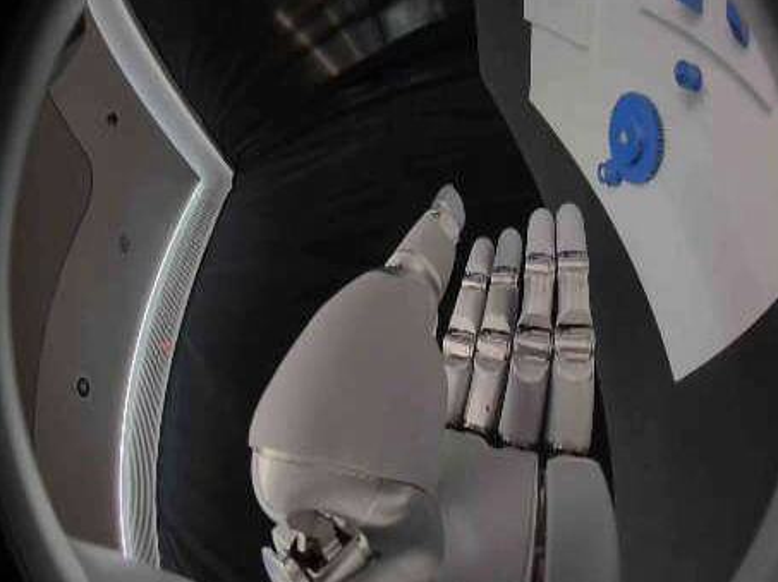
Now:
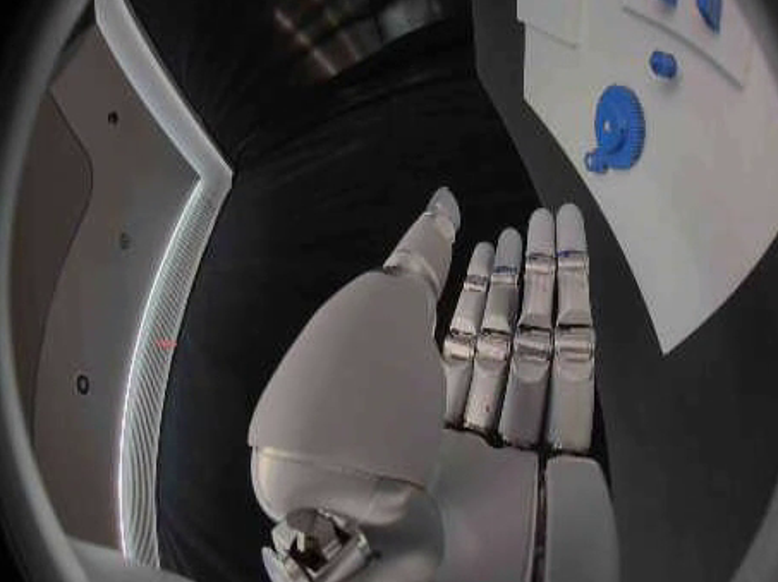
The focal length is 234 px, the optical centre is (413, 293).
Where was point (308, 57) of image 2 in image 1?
[308, 57]
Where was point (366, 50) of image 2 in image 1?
[367, 50]
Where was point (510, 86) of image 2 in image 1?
[514, 86]
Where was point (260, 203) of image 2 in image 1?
[260, 204]
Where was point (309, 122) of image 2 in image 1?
[310, 122]
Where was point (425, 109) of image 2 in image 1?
[426, 108]
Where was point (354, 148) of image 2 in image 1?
[355, 148]
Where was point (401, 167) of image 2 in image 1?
[402, 168]
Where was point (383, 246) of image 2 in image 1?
[384, 246]
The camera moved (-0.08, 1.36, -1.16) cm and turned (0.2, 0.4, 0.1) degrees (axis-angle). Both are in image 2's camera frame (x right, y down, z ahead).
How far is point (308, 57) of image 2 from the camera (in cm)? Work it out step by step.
In image 1: (308, 57)
Lens distortion: too large to triangulate
Estimated depth ≈ 114.0 cm
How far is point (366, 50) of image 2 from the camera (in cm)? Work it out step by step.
In image 1: (367, 50)
Lens distortion: too large to triangulate
Estimated depth ≈ 116.1 cm
